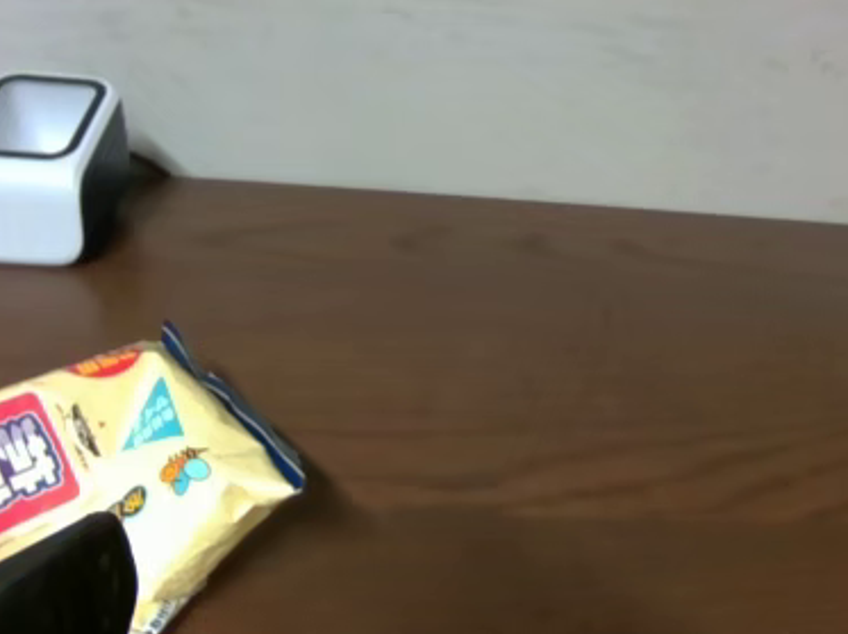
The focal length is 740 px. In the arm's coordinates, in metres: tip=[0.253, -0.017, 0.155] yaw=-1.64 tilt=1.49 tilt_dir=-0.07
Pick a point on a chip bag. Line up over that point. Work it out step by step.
Chip bag: at (126, 437)
Where the gripper would land: below the picture
Error right in the picture ≈ -0.127 m
Error up in the picture ≈ 0.145 m
Picture right, in the arm's axes = (cos(yaw), sin(yaw)) = (cos(-1.64), sin(-1.64)) = (-0.069, -0.998)
Picture up, in the arm's axes = (-sin(yaw), cos(yaw)) = (0.998, -0.069)
Move = error right * picture right + error up * picture up = -0.127 * (-0.069, -0.998) + 0.145 * (0.998, -0.069) = (0.153, 0.117) m
New position = tip + move = (0.253, -0.017) + (0.153, 0.117) = (0.406, 0.100) m
Distance to move = sqrt(0.153^2 + 0.117^2) = 0.193 m
Lined up before moving (within 0.02 m)? 0.193 >= 0.02, so no
